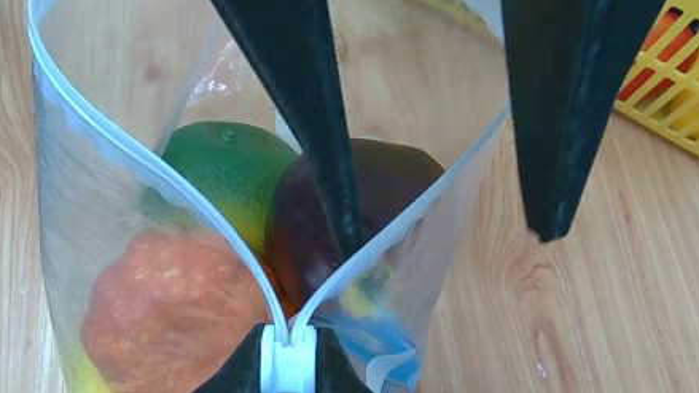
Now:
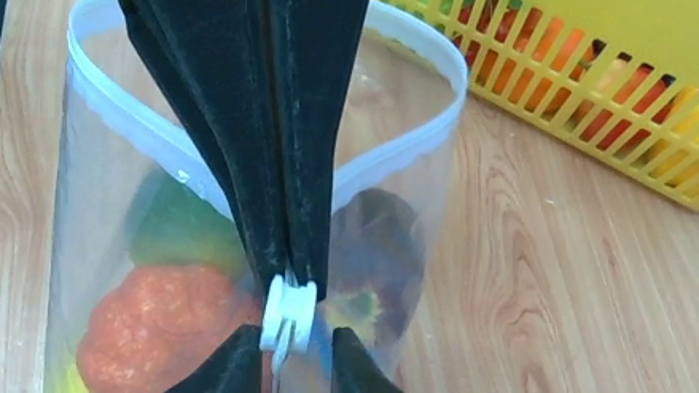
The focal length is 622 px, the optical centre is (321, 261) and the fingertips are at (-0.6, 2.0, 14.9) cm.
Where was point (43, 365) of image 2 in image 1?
[48, 317]
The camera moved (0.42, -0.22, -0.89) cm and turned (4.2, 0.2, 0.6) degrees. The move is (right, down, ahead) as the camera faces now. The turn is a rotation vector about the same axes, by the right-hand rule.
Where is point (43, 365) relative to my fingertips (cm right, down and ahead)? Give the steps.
In image 1: (48, 317)
Lens distortion: small
Corrected for the turn = (48, 317) rotated by (-4.2, -0.2, -0.6) degrees = (44, 366)
Parallax in x = 44 - 43 = 1 px, too small to triangulate
Estimated depth ≈ 35.3 cm
Right of the camera = (x - centre x) · depth / focal length = (43 - 321) · 35.3 / 622 = -15.8 cm
Down from the camera = (y - centre y) · depth / focal length = (365 - 261) · 35.3 / 622 = 5.9 cm
From the fingertips = (right, down, depth) - fingertips = (-15.8, 5.9, 35.3) - (-0.6, 2.0, 14.9) = (-15.2, 3.9, 20.4) cm
Between the fingers? no
